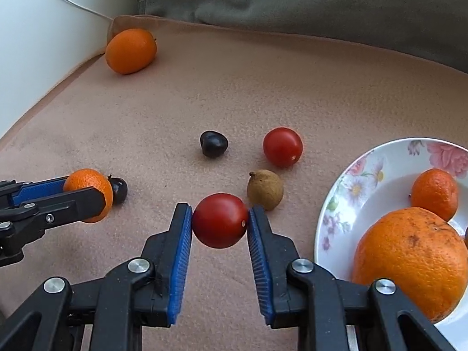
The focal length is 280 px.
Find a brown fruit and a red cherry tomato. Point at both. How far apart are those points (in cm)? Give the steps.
Brown fruit: pixel (265, 190), depth ~ 19.1 cm
Red cherry tomato: pixel (220, 215), depth ~ 11.2 cm
Offset in the image plane ~ 3.3 cm
Depth offset = 19.1 - 11.2 = 7.9 cm
Total distance = sqrt(offset in the image plane**2 + depth offset**2) = sqrt(3.3**2 + 7.9**2) = 8.6 cm
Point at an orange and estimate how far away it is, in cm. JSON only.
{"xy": [411, 247], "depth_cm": 9.8}
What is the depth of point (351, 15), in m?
0.27
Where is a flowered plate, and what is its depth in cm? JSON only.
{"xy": [376, 184], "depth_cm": 17.6}
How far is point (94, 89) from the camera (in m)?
0.38
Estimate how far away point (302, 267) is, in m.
0.07
